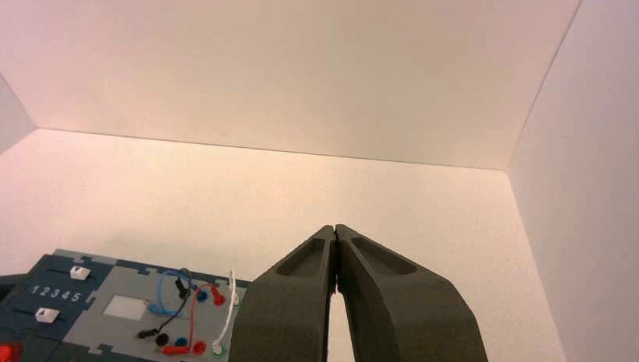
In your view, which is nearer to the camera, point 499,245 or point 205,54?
point 499,245

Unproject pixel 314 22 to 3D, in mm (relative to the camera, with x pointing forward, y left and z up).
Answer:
(545, 8, 263)

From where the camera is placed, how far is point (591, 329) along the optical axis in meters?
0.41

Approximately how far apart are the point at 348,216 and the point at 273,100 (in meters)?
0.27

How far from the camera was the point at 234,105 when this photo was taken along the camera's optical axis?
680 millimetres

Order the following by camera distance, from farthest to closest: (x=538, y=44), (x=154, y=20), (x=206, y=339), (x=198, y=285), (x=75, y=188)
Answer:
(x=75, y=188) > (x=154, y=20) > (x=538, y=44) > (x=198, y=285) > (x=206, y=339)

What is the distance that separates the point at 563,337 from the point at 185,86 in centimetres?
75.9

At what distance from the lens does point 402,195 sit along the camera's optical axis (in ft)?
2.08

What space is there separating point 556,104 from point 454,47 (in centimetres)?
18.2

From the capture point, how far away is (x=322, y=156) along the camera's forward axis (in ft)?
2.38

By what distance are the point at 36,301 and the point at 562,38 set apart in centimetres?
82.0

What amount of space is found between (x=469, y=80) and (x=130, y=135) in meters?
0.75

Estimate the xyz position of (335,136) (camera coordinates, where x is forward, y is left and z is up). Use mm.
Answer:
(688, -34, 92)

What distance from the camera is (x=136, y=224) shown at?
1.961 feet

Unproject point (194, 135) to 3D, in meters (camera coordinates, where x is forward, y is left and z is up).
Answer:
(0.752, 0.286, 0.103)

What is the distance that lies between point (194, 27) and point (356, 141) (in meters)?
0.37

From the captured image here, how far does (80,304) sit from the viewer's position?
40.0 cm

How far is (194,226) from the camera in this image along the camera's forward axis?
0.59 m

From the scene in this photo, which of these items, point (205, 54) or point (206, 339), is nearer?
point (206, 339)

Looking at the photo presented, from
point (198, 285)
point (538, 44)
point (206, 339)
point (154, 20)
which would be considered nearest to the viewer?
point (206, 339)

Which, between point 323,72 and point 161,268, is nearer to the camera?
point 161,268

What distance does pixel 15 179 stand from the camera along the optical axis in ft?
2.27

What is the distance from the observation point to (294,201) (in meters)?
0.63
